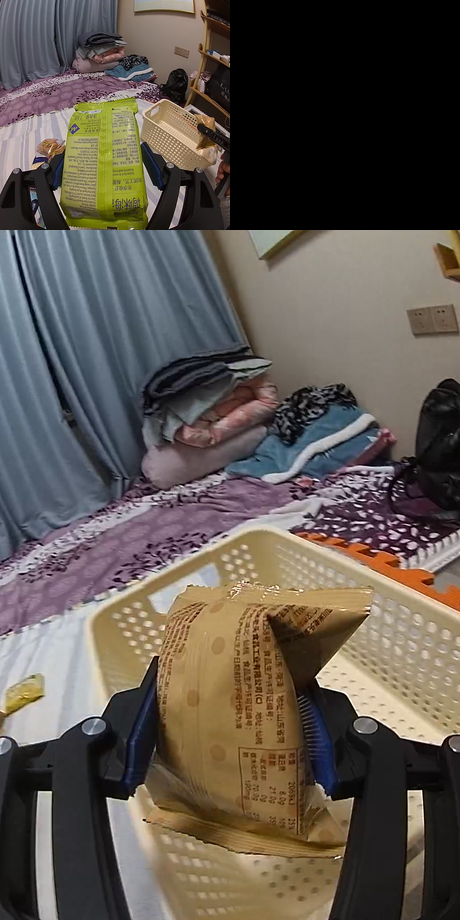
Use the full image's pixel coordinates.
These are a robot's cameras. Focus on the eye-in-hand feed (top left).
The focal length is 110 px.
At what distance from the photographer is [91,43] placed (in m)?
1.024

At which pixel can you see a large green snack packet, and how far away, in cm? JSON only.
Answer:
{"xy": [104, 159], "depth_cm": 7.9}

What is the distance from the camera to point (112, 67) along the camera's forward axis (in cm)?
133.2

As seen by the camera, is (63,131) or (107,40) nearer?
(63,131)

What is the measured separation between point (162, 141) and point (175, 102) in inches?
26.90

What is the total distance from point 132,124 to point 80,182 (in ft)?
0.213

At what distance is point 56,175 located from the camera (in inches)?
2.49

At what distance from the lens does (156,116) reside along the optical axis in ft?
1.413

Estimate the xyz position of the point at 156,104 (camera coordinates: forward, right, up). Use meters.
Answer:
(0.390, 0.156, 0.038)

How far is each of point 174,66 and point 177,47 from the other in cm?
22.9

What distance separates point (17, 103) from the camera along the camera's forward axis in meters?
0.639

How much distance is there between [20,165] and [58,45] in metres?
1.368

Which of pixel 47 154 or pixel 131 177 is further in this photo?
pixel 47 154

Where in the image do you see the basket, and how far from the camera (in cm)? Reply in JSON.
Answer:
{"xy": [169, 134], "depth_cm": 27.0}

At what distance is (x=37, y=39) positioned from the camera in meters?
0.817

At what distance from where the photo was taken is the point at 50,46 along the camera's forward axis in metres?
0.958

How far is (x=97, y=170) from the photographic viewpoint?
74 millimetres

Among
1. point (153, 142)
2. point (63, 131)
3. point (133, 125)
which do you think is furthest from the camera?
point (63, 131)

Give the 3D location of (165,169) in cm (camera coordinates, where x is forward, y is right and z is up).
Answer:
(6.8, 3.9, -4.0)
